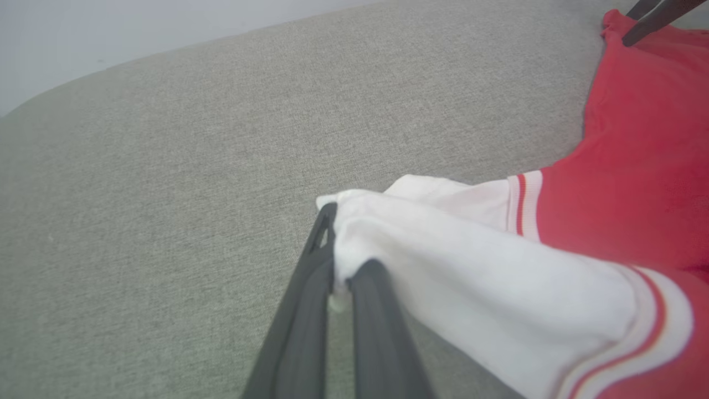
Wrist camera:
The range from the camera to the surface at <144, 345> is 0.129 m.
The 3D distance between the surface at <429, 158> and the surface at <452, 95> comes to 0.066 m.
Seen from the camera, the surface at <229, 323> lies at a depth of 0.132 m.
